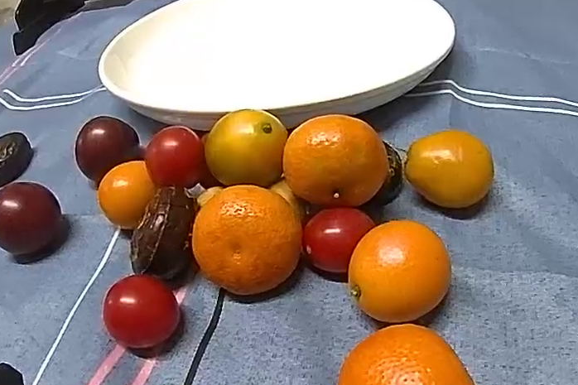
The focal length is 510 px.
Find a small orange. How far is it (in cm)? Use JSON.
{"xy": [398, 264], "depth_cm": 17.5}
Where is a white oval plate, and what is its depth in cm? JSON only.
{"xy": [301, 47], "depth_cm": 37.0}
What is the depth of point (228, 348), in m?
0.196
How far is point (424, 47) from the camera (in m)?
0.326
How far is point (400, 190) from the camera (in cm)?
24.5
